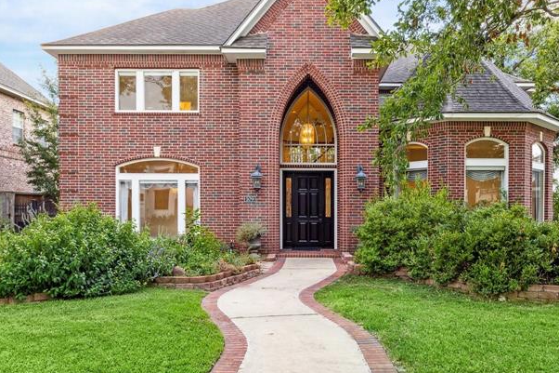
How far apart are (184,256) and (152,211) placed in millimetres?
4524

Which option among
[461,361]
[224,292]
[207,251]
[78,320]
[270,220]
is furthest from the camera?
[270,220]

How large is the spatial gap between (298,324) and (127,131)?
31.6 feet

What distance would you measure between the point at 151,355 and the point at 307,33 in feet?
34.9

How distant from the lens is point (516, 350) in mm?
4494

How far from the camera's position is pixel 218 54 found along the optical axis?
13.8 metres

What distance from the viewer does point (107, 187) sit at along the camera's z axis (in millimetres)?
13829

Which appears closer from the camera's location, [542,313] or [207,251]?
[542,313]

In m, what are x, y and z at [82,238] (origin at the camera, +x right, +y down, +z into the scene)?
(-3.20, 0.87, 7.92)

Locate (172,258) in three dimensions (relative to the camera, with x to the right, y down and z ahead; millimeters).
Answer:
(-2053, 1398, 9219)

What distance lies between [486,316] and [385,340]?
1.74 metres

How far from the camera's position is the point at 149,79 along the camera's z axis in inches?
552

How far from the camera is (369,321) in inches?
229

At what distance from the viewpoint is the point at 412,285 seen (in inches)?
334

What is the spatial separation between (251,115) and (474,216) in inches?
271

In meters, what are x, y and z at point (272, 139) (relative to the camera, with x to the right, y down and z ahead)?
(-0.16, -1.24, 13.11)

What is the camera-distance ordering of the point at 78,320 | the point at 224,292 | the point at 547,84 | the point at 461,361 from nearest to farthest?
the point at 461,361 < the point at 78,320 < the point at 224,292 < the point at 547,84

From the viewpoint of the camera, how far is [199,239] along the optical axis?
36.5 ft

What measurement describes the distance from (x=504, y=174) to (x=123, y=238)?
10.3 meters

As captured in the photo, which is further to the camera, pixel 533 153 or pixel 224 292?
pixel 533 153

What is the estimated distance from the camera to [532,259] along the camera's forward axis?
7.08m

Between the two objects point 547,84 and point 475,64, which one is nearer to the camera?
point 475,64

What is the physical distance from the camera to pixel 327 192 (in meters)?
13.7
